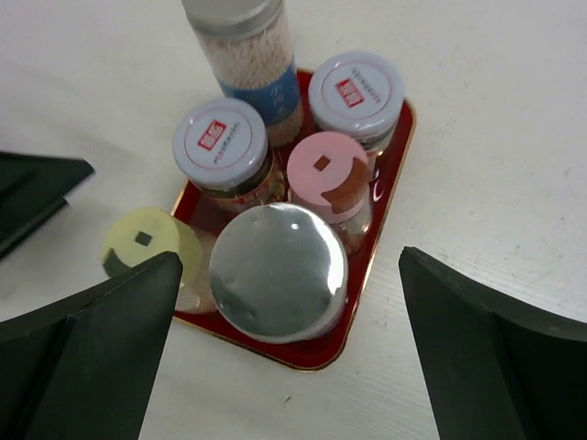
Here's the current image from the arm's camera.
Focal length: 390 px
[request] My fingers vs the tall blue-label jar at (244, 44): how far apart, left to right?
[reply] 2.8 cm left
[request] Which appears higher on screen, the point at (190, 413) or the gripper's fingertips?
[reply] the gripper's fingertips
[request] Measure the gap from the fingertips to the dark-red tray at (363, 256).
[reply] roughly 16.2 cm
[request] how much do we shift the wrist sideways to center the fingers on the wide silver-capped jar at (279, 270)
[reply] 0.4 cm left
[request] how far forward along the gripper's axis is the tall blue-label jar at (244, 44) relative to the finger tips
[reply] roughly 13.6 cm
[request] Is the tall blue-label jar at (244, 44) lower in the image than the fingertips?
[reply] no
